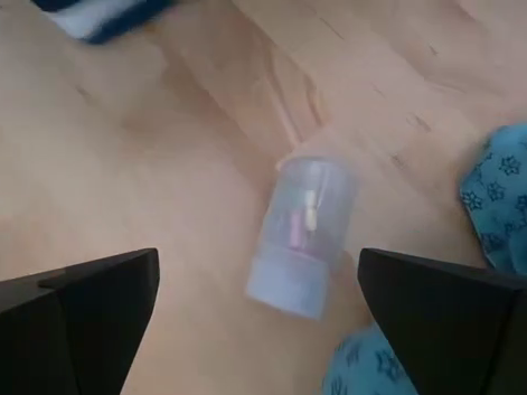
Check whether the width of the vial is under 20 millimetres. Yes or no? No
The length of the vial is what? 74 millimetres
